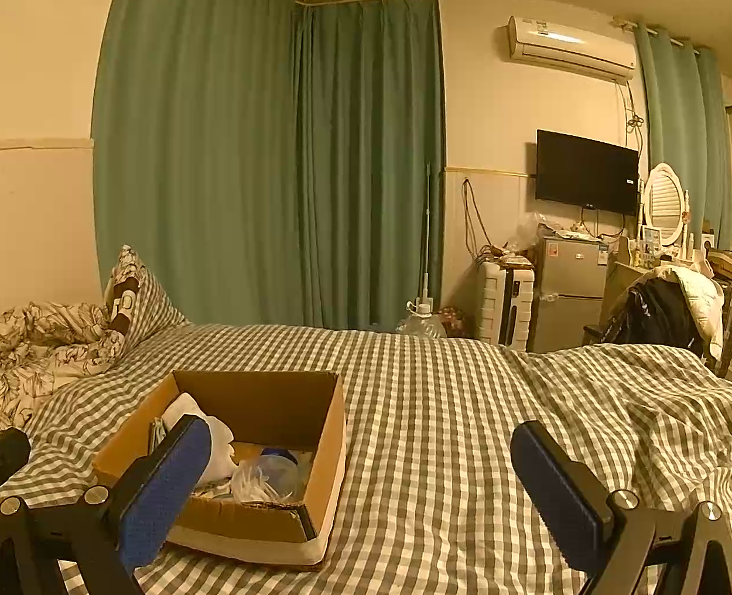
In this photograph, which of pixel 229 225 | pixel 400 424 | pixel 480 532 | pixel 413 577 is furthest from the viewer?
pixel 229 225

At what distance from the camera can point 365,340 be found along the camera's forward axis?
2.327 feet

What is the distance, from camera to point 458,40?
1.877 m

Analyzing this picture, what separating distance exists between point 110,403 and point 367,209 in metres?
2.025

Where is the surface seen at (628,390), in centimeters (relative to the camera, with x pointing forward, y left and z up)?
(46.5, -43.3, -14.6)

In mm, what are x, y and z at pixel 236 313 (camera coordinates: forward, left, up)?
(1586, 591, -68)

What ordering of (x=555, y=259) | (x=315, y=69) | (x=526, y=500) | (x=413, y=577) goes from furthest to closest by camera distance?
(x=315, y=69)
(x=555, y=259)
(x=526, y=500)
(x=413, y=577)

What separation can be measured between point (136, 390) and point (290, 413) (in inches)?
11.98

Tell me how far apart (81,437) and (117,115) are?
912 millimetres

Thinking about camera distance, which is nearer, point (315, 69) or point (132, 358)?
point (132, 358)

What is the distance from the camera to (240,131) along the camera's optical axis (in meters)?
1.497

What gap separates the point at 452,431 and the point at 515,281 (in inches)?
57.50

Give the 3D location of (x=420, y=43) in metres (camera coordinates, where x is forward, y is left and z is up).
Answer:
(1.950, -0.361, 1.688)

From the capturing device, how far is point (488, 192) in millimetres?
2071

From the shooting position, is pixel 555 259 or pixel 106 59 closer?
pixel 106 59

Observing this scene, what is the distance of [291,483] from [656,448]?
1.405 feet

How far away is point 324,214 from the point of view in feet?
7.671

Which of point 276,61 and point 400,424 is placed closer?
point 400,424

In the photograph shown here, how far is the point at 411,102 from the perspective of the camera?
2.058 m

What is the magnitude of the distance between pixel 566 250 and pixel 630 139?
1.070m

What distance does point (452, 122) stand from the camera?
2037mm

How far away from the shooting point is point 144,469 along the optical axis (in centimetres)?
7.2

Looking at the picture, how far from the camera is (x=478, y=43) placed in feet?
6.077
